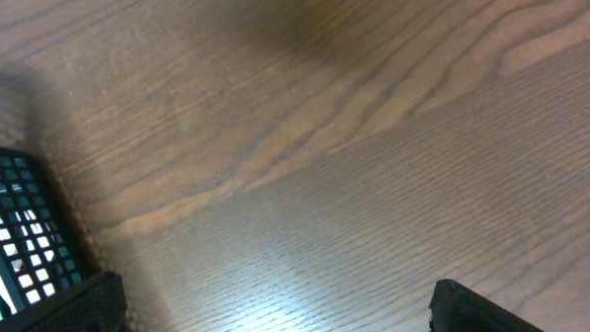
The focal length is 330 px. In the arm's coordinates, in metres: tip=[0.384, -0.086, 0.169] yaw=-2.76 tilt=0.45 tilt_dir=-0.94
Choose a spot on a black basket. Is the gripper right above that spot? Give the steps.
Black basket: at (5, 196)
Where the gripper would land: (302, 224)
Error right in the picture ~ -0.217 m
Error up in the picture ~ 0.023 m
Picture right, in the arm's axes = (cos(yaw), sin(yaw)) = (cos(-2.76), sin(-2.76)) = (-0.928, -0.372)
Picture up, in the arm's axes = (-sin(yaw), cos(yaw)) = (0.372, -0.928)
Move = error right * picture right + error up * picture up = -0.217 * (-0.928, -0.372) + 0.023 * (0.372, -0.928) = (0.210, 0.059) m
Target = tip + move = (0.384, -0.086) + (0.210, 0.059) = (0.594, -0.027) m
Length of the move = sqrt(0.210**2 + 0.059**2) = 0.218 m
Lined up (within 0.02 m)? 0.218 >= 0.02, so no
